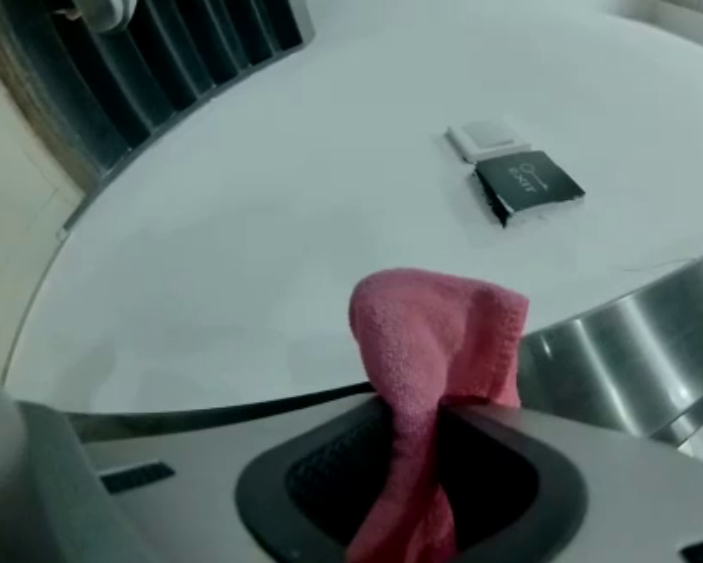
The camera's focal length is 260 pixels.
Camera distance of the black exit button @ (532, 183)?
19.5 cm.
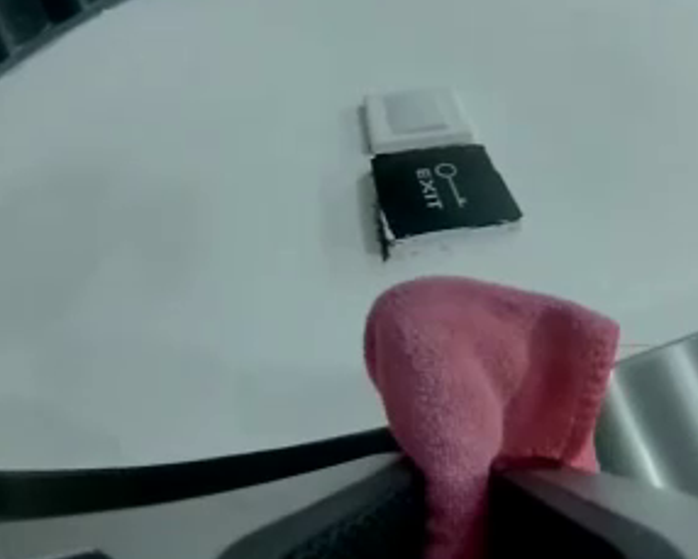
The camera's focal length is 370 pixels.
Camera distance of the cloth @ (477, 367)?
10.0 cm.
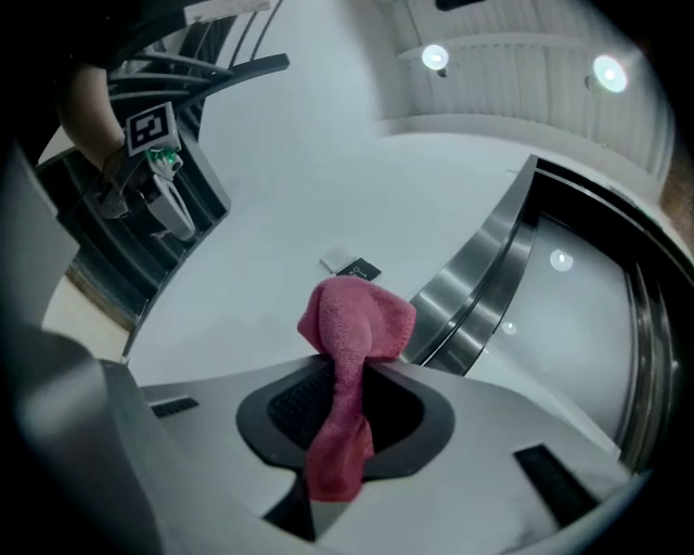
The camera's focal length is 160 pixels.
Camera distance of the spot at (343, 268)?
42.6 cm.
